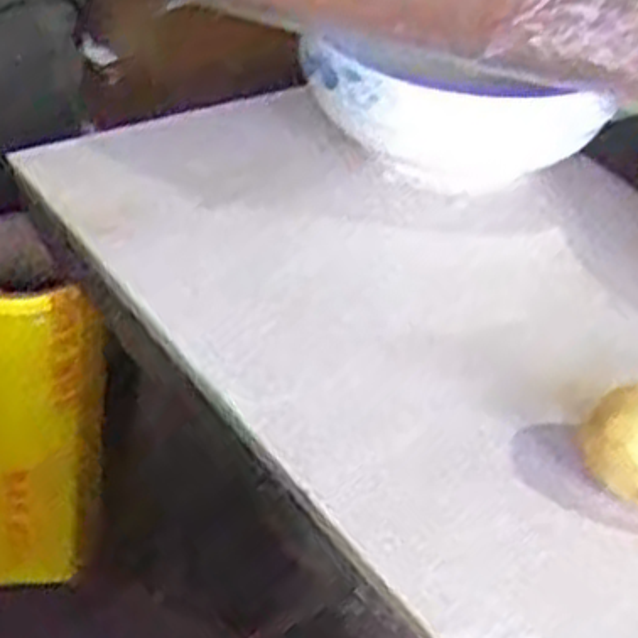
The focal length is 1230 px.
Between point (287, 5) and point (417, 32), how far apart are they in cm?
7.0

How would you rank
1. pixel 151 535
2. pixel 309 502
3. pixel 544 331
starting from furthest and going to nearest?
pixel 151 535 > pixel 544 331 > pixel 309 502

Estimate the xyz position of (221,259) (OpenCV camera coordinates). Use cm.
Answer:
(-5.1, -3.1, 64.3)

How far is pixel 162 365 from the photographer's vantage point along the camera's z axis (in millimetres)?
634

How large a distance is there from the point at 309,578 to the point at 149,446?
0.430ft

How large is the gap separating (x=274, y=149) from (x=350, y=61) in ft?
0.242

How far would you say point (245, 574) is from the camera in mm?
629

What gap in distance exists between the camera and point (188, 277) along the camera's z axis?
631mm

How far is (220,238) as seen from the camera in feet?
2.135

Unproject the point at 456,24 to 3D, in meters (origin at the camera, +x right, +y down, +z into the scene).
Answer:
(0.067, -0.143, 0.605)

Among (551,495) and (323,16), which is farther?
(323,16)

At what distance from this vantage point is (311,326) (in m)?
0.629

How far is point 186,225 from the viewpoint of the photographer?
0.650 meters

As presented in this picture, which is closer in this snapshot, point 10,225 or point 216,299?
point 216,299

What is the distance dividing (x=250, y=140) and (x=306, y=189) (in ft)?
0.134

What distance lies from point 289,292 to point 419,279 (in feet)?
0.224

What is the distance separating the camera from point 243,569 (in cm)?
62.8

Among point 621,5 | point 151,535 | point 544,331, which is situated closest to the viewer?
point 621,5

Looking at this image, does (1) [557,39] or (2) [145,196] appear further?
(2) [145,196]

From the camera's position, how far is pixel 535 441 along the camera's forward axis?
1.804 feet

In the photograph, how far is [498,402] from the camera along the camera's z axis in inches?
22.78

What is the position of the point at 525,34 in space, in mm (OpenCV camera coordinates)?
(93, -128, 562)

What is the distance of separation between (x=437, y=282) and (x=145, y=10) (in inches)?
19.33
